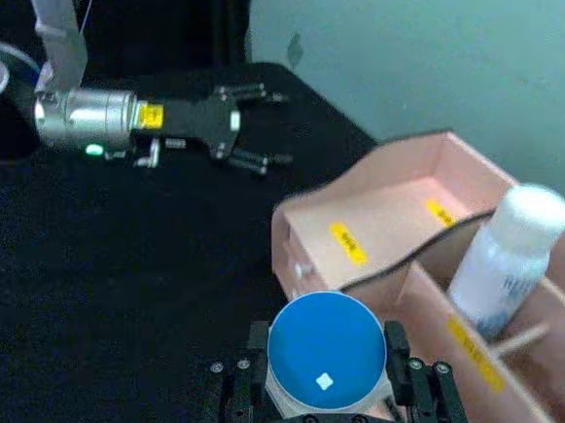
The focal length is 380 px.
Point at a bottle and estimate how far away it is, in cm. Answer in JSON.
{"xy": [504, 263], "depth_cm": 22.0}
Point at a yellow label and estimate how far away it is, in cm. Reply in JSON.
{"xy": [355, 253], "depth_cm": 32.1}
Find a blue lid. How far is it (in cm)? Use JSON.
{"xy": [327, 350], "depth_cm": 15.3}
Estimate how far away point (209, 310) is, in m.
0.359
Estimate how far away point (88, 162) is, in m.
0.511
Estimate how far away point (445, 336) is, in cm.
26.5
